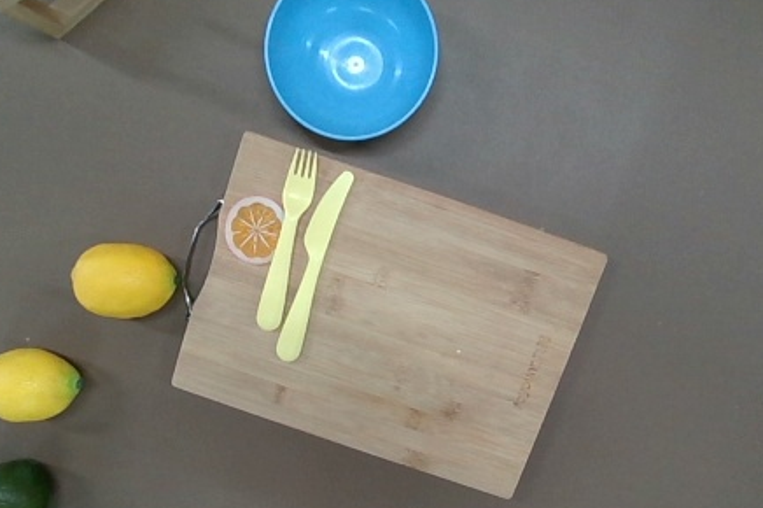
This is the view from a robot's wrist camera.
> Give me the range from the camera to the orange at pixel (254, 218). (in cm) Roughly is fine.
58 centimetres
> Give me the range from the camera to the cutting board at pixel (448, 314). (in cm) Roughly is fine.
59 centimetres
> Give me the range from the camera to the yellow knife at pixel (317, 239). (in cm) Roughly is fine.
58 centimetres
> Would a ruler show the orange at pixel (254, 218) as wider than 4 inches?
nope
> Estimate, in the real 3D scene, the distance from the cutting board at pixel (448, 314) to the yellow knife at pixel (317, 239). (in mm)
131 millimetres
